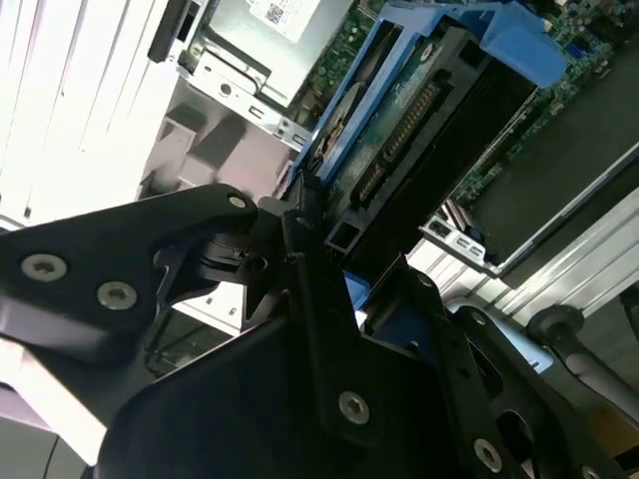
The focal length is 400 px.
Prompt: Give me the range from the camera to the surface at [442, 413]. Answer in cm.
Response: around 7.5 centimeters

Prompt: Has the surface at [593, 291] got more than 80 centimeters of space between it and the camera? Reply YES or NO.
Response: NO

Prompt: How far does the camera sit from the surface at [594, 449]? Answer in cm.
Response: around 8.5 centimeters

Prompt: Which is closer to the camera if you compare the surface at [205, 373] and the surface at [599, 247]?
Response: the surface at [205, 373]

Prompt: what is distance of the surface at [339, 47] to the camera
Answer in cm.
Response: around 40.5 centimeters

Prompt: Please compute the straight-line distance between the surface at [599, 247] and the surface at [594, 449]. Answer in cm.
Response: around 56.0 centimeters

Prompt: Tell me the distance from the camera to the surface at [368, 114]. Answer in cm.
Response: around 13.5 centimeters

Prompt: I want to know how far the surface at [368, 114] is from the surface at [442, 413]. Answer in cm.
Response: around 9.6 centimeters

